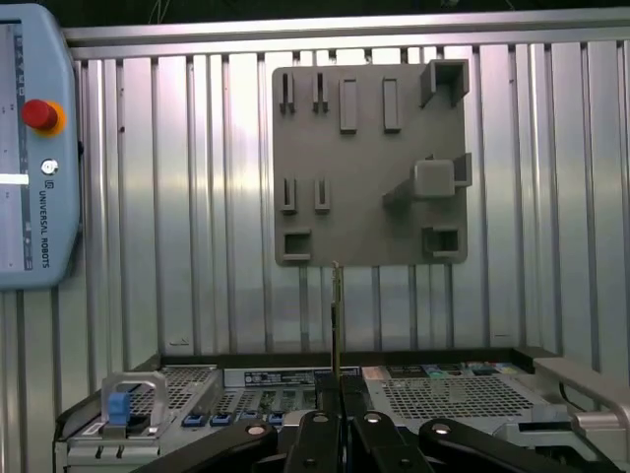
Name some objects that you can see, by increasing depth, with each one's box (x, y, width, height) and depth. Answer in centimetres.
metal server chassis: [54, 348, 576, 125], 27.5 cm
gray plastic fixture plate: [273, 60, 199, 206], 42.1 cm

